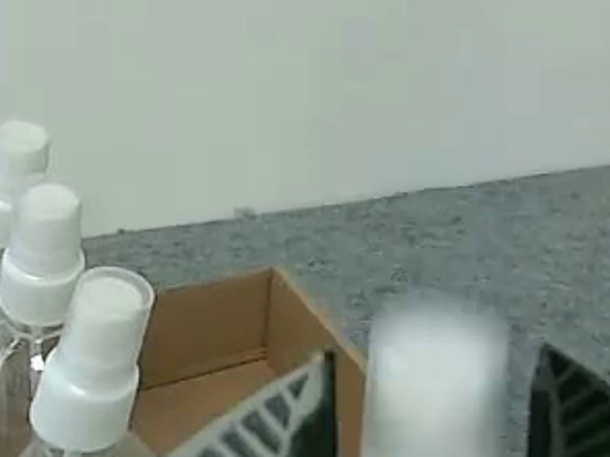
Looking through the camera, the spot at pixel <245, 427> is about 4.4 inches away.
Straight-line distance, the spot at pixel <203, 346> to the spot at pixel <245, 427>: 14.3 inches.
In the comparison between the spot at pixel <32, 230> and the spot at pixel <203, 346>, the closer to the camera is the spot at pixel <32, 230>.
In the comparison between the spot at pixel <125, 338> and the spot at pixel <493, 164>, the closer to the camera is the spot at pixel <125, 338>.
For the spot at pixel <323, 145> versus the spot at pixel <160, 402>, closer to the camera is the spot at pixel <160, 402>.
